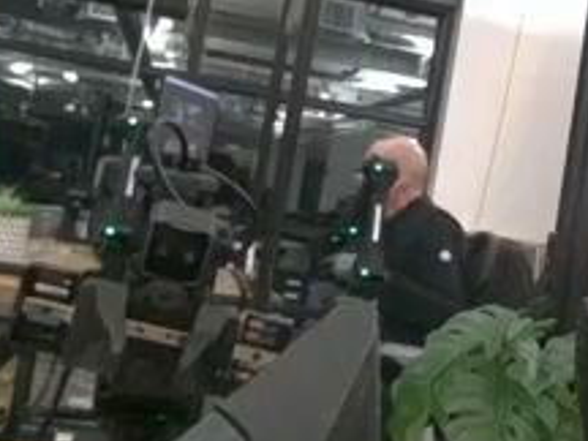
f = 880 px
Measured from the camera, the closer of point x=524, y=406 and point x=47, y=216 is point x=524, y=406.
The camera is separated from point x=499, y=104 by 14.4 feet.
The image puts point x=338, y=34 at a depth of 15.3 feet.
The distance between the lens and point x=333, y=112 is 15.1 feet.
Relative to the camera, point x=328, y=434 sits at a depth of 0.2 feet.
